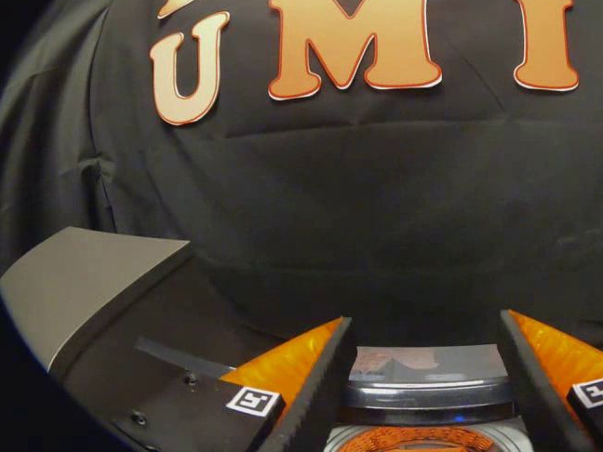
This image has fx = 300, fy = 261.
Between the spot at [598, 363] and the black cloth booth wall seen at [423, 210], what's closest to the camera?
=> spot at [598, 363]
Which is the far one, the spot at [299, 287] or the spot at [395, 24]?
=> spot at [299, 287]
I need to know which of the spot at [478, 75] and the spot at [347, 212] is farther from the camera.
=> spot at [347, 212]
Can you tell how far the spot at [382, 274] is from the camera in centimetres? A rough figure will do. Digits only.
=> 73
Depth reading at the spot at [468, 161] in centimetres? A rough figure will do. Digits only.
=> 55
